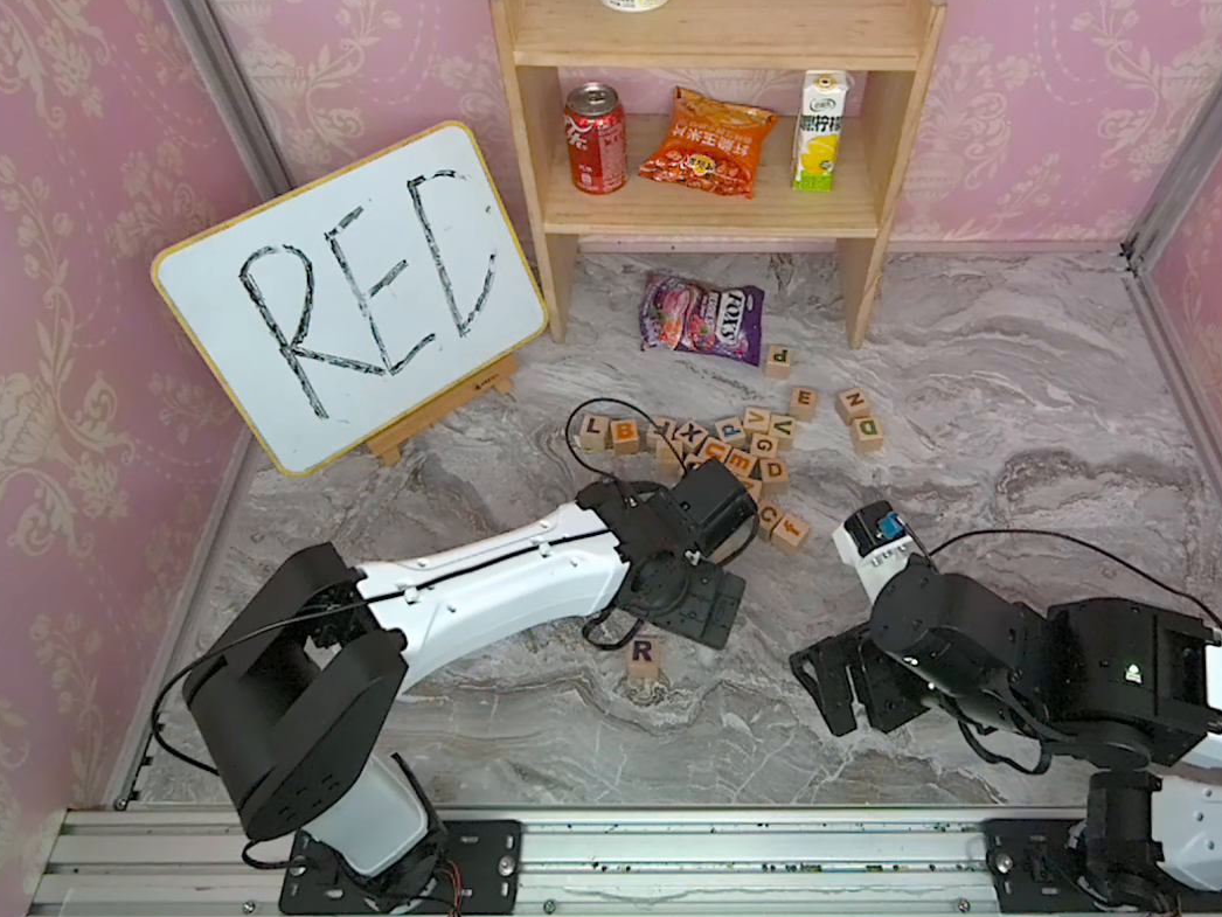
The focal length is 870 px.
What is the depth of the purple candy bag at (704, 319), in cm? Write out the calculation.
Physical span: about 16.4 cm
Edges: (642, 311), (765, 327)
Span in pixels = sqrt((765 - 642)^2 + (327 - 311)^2) = 124 px
Depth = focal length * physical span / span in pixels = 870 * 16.4 / 124 = 115.1 cm
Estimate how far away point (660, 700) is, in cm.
84.4
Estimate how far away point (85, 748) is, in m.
0.819
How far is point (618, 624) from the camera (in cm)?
89.6
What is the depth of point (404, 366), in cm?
98.3
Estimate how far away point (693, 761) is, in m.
0.812
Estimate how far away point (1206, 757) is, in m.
0.464
